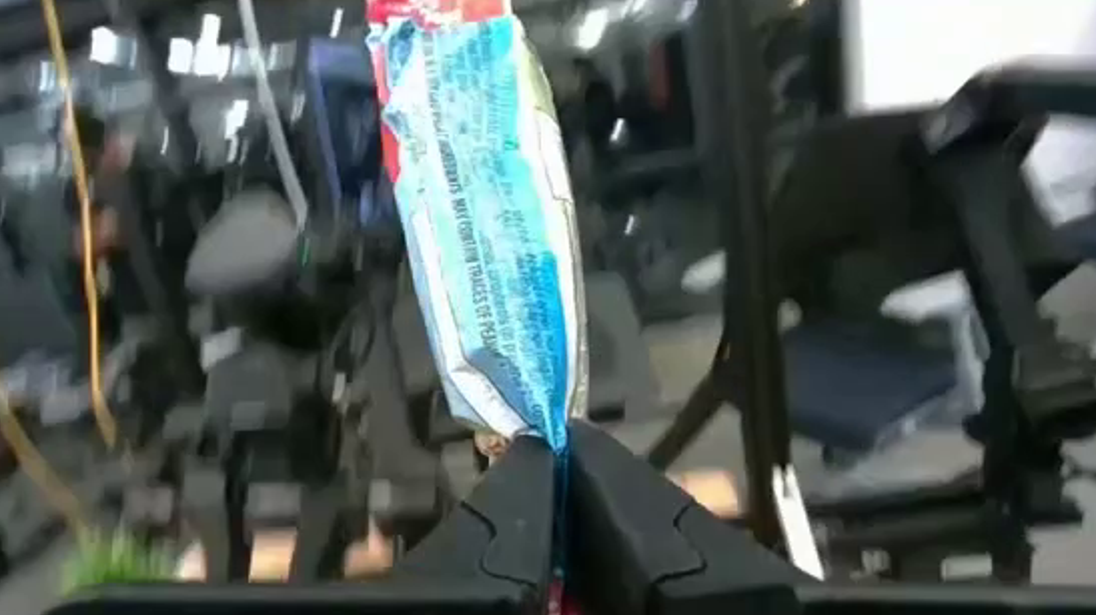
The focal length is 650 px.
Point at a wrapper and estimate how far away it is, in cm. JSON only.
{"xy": [473, 147], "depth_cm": 10.6}
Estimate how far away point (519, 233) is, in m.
0.103
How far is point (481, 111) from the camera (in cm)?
10.6
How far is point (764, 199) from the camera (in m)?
0.522
